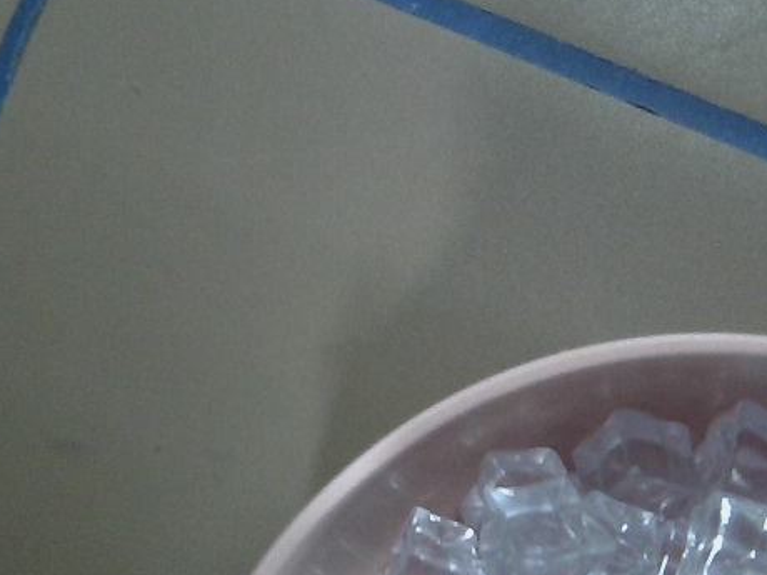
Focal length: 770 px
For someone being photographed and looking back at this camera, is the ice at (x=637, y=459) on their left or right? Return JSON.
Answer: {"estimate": "left"}
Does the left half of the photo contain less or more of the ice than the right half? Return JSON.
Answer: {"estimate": "less"}
